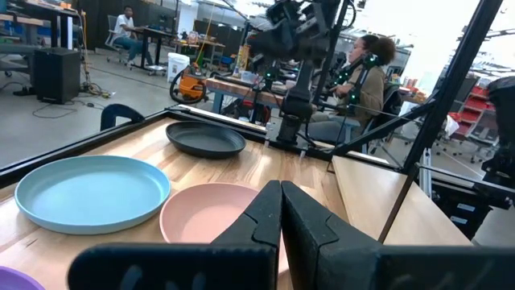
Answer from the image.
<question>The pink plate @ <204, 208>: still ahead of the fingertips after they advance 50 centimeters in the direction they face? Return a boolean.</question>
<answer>false</answer>
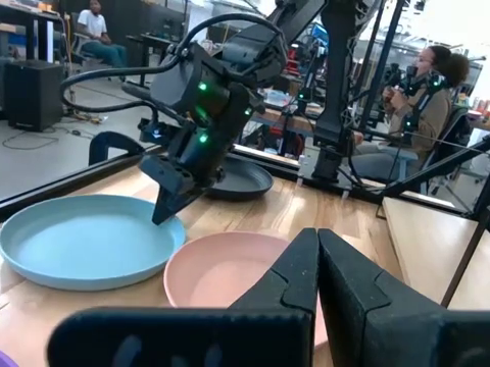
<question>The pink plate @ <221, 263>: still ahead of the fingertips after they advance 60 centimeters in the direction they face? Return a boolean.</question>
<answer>false</answer>
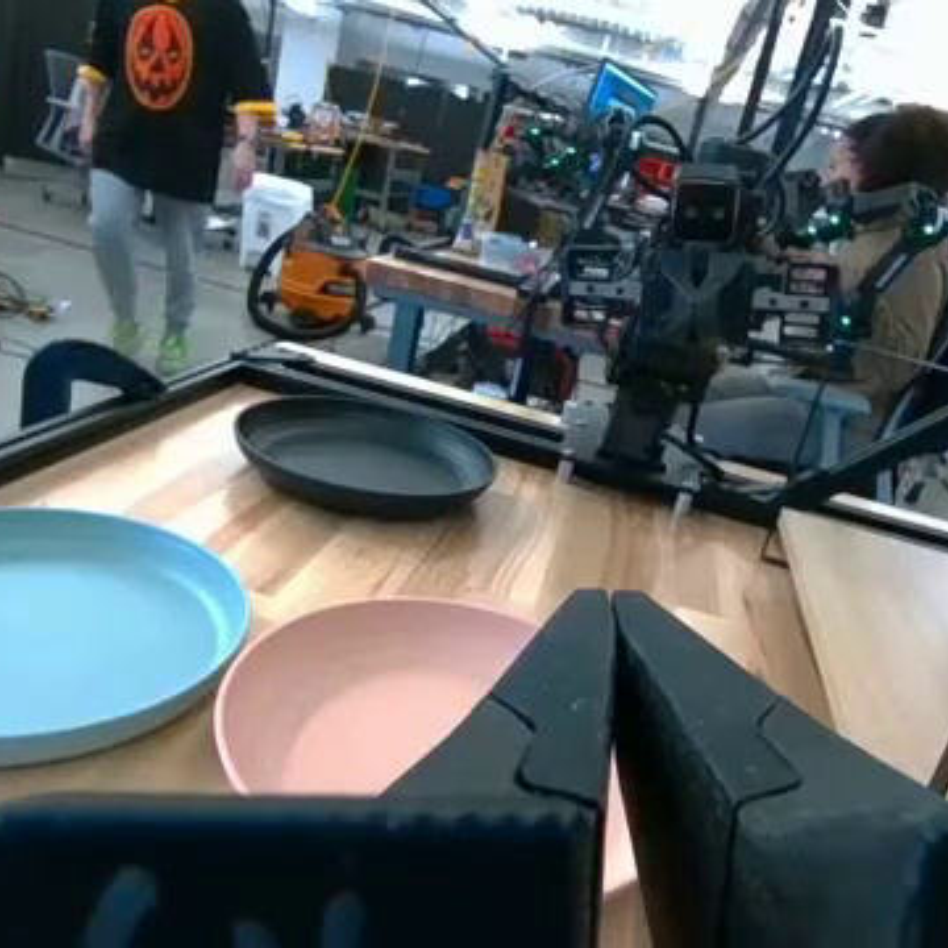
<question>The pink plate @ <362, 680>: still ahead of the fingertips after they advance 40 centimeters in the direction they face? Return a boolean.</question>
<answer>false</answer>
